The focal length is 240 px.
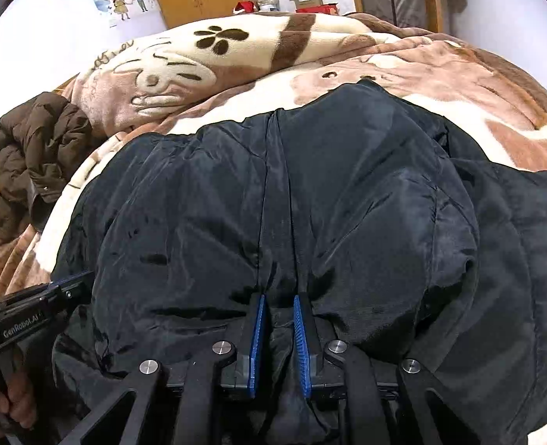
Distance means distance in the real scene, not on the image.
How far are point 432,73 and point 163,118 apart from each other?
620 millimetres

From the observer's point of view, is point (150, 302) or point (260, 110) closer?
point (150, 302)

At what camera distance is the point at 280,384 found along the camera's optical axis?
7.6 cm

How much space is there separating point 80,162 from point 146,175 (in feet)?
1.840

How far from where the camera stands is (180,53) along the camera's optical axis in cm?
41.6

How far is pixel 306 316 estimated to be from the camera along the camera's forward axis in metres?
0.087

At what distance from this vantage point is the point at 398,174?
0.097 m

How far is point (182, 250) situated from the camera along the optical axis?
0.378ft

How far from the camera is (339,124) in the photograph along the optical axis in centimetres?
12.6

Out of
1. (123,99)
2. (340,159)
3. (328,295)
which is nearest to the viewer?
(328,295)

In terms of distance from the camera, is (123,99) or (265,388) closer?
(265,388)

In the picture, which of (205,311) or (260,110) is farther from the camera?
(260,110)

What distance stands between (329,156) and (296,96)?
319mm

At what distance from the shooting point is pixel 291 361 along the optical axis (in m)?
0.083

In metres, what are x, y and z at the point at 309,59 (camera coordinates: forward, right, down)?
(0.482, 0.084, -0.399)

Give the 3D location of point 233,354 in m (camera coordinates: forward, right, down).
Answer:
(0.067, -0.013, 0.041)

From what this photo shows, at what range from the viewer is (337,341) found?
71 mm

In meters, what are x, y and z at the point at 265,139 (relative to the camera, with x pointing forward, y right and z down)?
(0.150, -0.005, -0.054)

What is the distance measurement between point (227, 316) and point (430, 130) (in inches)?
6.52

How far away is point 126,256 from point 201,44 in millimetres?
526

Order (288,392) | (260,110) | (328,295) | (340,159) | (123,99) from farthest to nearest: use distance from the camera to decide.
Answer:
(123,99), (260,110), (340,159), (328,295), (288,392)

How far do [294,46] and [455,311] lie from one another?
1.914 ft

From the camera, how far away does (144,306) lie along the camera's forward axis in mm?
104
